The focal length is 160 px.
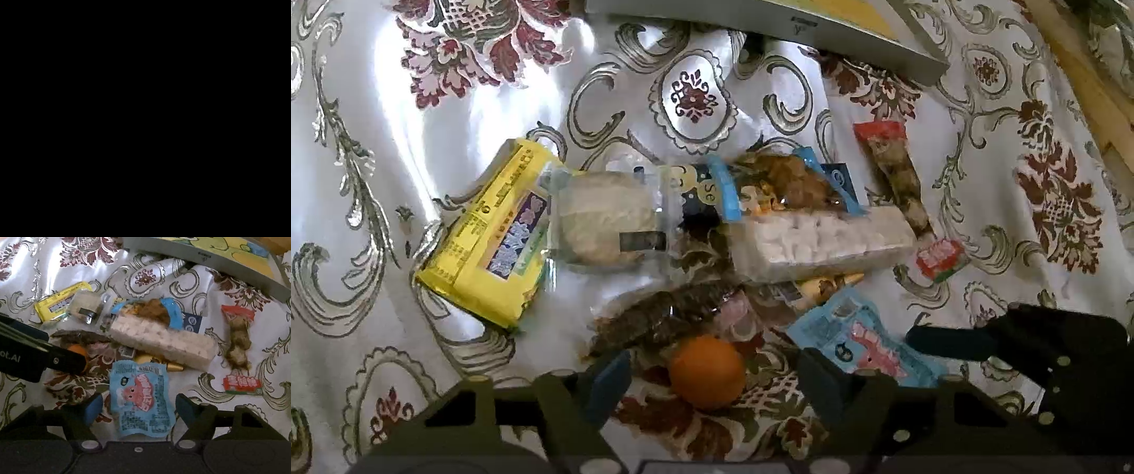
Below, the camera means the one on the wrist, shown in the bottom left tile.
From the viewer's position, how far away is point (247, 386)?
187 mm

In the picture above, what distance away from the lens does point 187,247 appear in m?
0.24

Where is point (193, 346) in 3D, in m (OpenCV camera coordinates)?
(0.055, -0.010, 0.185)

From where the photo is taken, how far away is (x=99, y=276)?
11.86 inches

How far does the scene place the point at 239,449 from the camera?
0.05 m

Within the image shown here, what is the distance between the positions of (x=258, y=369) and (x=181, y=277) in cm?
19.3

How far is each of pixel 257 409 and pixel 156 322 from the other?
0.17 meters

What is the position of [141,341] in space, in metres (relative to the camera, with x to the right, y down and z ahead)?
(-0.005, -0.016, 0.191)

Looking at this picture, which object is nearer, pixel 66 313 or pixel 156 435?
pixel 156 435

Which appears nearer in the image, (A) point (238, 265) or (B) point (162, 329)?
(B) point (162, 329)

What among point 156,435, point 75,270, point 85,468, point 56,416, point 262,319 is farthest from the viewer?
point 75,270

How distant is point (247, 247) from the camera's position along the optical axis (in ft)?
1.09

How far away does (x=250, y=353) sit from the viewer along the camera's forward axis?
21.5 cm

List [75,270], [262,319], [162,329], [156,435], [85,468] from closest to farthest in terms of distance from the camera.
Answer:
1. [85,468]
2. [156,435]
3. [162,329]
4. [262,319]
5. [75,270]

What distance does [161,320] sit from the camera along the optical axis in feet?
0.65

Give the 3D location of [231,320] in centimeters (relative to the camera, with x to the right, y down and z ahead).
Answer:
(13.3, -5.4, 22.7)

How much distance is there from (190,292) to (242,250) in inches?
10.98

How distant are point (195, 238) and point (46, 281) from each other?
35.8cm

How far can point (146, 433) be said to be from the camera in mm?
134

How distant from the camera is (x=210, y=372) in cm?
20.2

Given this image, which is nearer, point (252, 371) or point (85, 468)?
point (85, 468)

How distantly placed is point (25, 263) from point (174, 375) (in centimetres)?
39.6

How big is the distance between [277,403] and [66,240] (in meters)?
0.48
